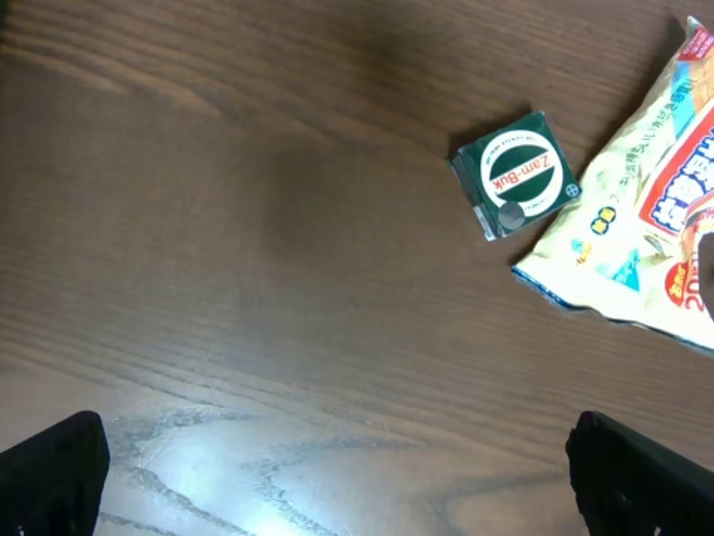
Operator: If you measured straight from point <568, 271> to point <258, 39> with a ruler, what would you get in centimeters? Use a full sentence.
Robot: A straight line from point <568, 271> to point <258, 39> would be 25.3 centimeters long.
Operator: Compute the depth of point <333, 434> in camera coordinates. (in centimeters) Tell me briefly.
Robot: Point <333, 434> lies at roughly 30.5 centimeters from the camera.
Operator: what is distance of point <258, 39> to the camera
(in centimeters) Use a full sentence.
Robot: The distance between the camera and point <258, 39> comes out to 31.2 centimeters.
